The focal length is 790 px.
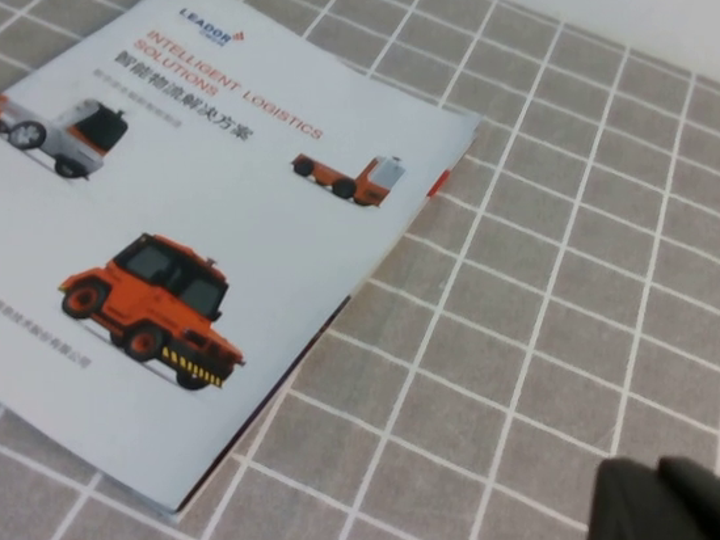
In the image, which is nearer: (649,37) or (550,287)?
(550,287)

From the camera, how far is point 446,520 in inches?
12.80

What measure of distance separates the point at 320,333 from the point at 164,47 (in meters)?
0.207

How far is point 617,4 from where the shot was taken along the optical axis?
0.559 metres

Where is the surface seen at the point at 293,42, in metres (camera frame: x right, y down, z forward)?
(-0.041, -0.139, 0.493)

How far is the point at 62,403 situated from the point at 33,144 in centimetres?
14.6

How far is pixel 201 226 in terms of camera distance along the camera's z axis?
0.390m

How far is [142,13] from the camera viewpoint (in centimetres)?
47.5

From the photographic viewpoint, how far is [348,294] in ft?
1.260

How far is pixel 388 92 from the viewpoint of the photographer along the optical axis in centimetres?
48.6

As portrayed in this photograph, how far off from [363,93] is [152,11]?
13.4 centimetres

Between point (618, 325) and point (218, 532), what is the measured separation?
0.229 m

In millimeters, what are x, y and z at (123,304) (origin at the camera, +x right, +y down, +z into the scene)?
(-105, 16, 352)

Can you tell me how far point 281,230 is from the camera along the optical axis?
1.310ft

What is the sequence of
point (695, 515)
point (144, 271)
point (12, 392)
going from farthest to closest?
point (144, 271)
point (12, 392)
point (695, 515)

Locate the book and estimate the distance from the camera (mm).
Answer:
[179, 233], 384 mm

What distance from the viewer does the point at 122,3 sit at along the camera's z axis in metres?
0.483

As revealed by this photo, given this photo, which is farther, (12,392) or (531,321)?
(531,321)
